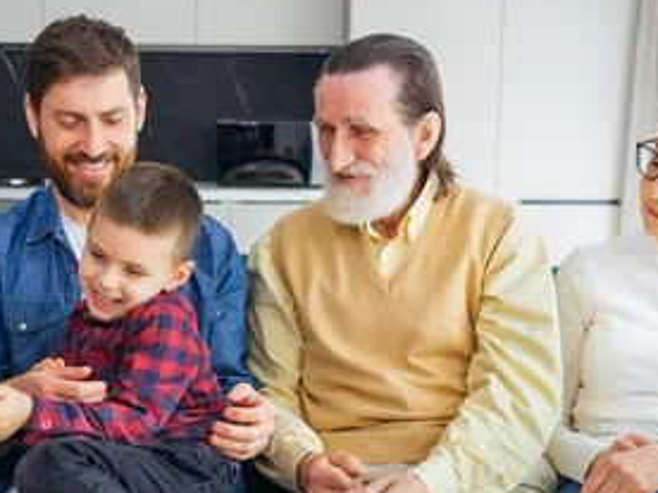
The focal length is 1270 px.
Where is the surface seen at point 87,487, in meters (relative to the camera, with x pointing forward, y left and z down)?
(1.61, 0.31, 0.31)

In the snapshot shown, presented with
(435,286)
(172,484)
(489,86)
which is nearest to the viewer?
(172,484)

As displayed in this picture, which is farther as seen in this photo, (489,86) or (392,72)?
(489,86)

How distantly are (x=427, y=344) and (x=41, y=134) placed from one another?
0.72 metres

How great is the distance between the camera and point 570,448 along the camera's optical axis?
2.03 meters

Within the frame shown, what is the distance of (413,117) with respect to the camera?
82.9 inches

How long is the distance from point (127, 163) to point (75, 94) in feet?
0.51

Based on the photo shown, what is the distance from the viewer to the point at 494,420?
195 cm

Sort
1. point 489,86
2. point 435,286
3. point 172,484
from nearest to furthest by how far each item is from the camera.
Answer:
point 172,484 → point 435,286 → point 489,86

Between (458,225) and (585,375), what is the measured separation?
0.33 meters

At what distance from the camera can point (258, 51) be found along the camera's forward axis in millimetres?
5288

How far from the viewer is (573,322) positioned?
2.15 m

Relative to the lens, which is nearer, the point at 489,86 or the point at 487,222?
the point at 487,222

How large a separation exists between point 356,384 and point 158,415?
40 centimetres

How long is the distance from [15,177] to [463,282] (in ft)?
11.8

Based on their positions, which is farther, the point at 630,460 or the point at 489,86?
the point at 489,86

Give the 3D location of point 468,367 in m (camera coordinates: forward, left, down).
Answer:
(2.08, -0.23, 0.20)

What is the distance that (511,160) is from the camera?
4925mm

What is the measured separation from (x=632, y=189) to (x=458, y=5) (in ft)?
3.11

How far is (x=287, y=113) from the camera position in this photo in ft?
17.7

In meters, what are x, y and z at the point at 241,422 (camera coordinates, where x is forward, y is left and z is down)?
(1.85, 0.13, 0.26)

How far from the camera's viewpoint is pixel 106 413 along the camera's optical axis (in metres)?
1.72

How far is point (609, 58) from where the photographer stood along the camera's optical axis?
16.1 ft
